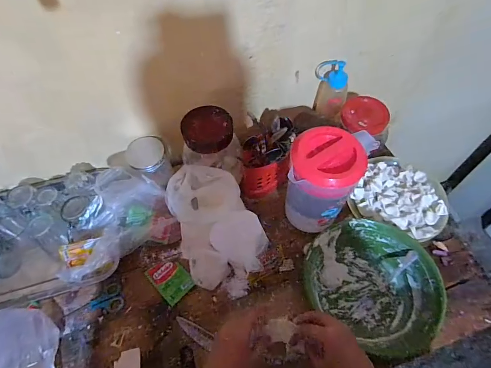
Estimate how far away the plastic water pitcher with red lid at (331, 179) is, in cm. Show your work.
Edges: (344, 130), (294, 227)
True size: about 20.8 cm
Apparent size = sqrt((344 - 294)^2 + (227 - 130)^2) = 109 px
Focal length: about 320 px
Distance from the camera = focal length * true size / apparent size = 320 * 20.8 / 109 = 61.1 cm
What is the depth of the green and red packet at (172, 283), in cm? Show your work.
Edges: (149, 268), (177, 303)
True size: about 9.3 cm
Apparent size = sqrt((177 - 149)^2 + (303 - 268)^2) = 45 px
Distance from the camera = focal length * true size / apparent size = 320 * 9.3 / 45 = 66.1 cm
